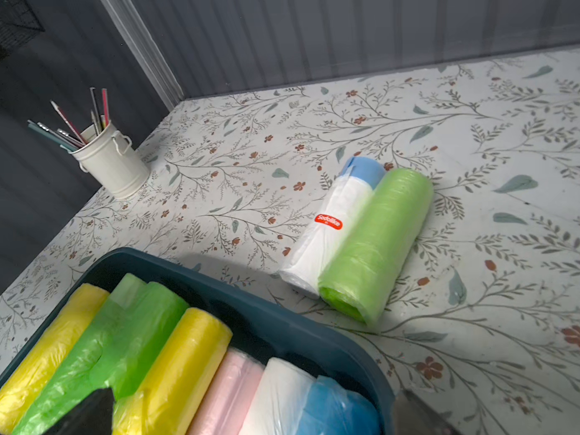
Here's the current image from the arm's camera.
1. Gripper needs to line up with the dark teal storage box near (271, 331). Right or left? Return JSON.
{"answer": "right"}
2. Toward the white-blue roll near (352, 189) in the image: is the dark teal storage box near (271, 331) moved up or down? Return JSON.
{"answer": "up"}
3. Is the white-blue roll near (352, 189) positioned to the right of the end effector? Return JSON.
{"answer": true}
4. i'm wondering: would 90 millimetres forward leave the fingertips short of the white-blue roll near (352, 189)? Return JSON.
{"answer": true}
